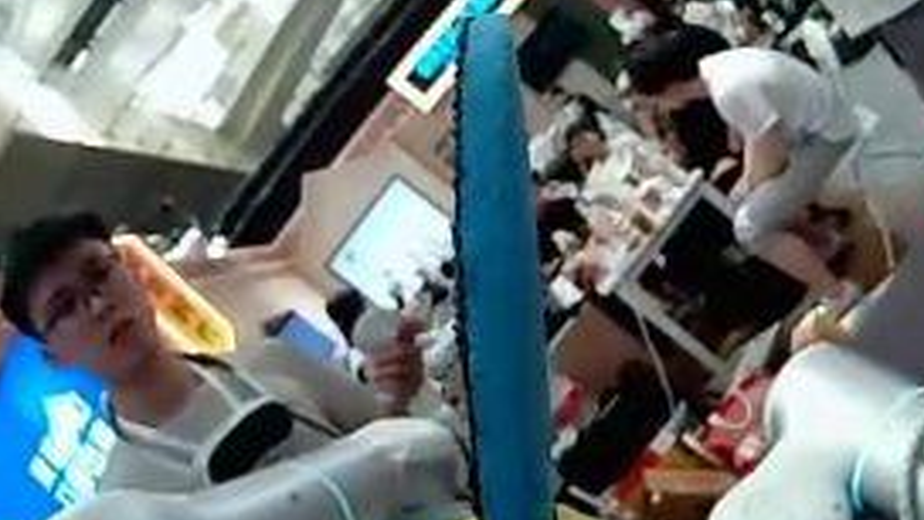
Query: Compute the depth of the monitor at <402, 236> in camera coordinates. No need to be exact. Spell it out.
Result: Three hundred one inches.
